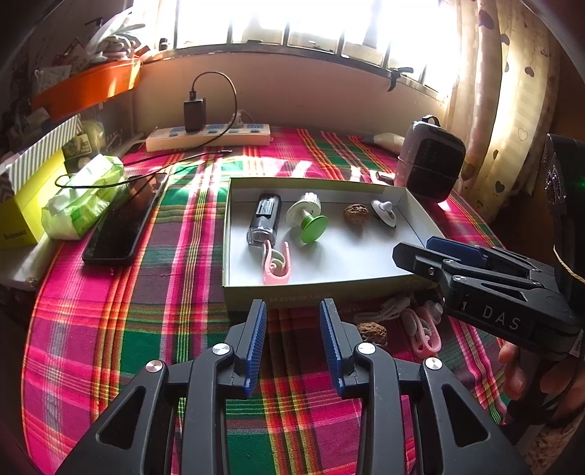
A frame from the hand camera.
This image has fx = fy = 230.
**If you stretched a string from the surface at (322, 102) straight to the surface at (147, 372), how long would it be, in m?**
0.620 m

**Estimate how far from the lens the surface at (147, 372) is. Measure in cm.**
5.9 cm

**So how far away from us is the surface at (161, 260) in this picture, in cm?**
19.2 cm

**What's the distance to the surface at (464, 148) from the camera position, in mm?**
264 mm

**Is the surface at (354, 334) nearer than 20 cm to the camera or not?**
yes

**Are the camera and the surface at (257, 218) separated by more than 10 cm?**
yes

